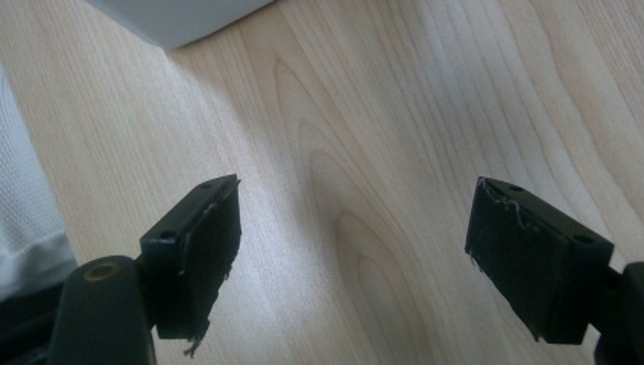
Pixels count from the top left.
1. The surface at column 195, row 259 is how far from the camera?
Close to 7.1 centimeters.
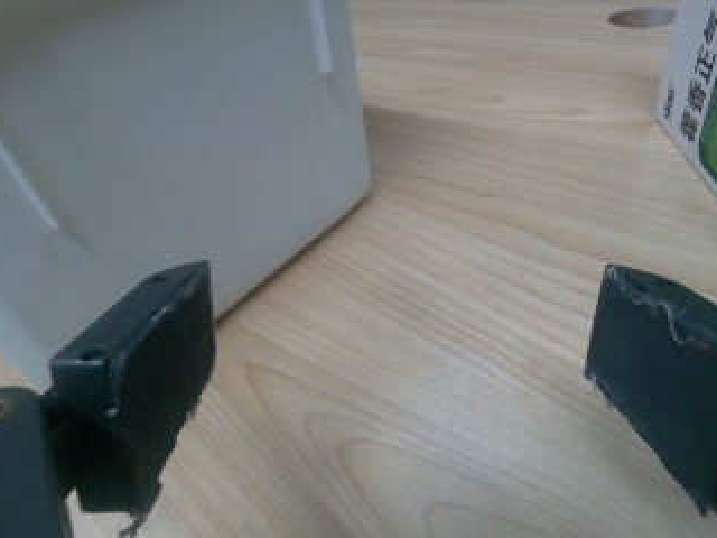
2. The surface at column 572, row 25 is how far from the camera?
Close to 37.5 centimeters.
